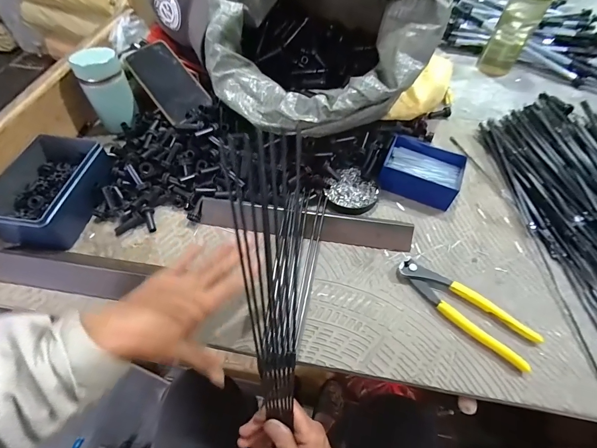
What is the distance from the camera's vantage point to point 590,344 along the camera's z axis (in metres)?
0.36

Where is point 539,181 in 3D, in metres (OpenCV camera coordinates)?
(0.371, -0.065, 0.493)

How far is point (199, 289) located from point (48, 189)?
30.8cm

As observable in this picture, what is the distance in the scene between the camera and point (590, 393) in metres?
0.33

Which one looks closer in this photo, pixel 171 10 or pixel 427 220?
pixel 427 220

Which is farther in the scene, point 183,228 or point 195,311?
point 183,228

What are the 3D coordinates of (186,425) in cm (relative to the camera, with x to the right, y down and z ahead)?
(-17.1, 30.8, 48.9)

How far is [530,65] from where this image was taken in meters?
0.73

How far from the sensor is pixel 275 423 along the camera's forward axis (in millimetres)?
344

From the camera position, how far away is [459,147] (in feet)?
1.82

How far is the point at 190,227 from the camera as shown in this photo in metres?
0.44

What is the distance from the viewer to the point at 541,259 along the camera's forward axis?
426mm

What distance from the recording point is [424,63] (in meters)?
0.41

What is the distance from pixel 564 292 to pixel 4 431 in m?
0.57

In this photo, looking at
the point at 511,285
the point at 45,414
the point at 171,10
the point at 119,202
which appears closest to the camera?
the point at 45,414

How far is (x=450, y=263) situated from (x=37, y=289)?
517mm

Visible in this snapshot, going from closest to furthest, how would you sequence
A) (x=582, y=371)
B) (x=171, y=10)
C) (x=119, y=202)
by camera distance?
(x=582, y=371), (x=119, y=202), (x=171, y=10)

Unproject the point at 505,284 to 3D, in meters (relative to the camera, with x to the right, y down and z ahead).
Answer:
(0.260, 0.077, 0.404)

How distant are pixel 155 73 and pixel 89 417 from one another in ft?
3.58

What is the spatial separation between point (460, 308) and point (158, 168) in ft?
1.44

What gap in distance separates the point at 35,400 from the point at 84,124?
478 mm

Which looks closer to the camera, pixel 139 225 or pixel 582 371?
pixel 582 371

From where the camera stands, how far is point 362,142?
0.50m
